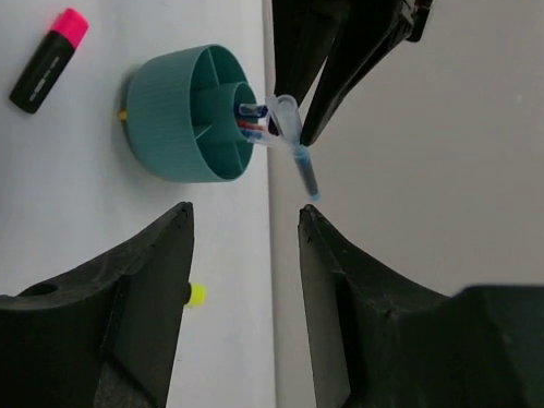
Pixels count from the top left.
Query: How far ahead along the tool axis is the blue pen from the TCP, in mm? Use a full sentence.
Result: The along-axis distance from the fingertips to the blue pen works out to 74 millimeters.
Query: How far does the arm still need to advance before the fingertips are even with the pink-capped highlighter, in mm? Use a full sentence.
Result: The along-axis distance from the fingertips to the pink-capped highlighter works out to 207 millimeters.
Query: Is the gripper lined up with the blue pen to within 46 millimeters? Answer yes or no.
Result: no
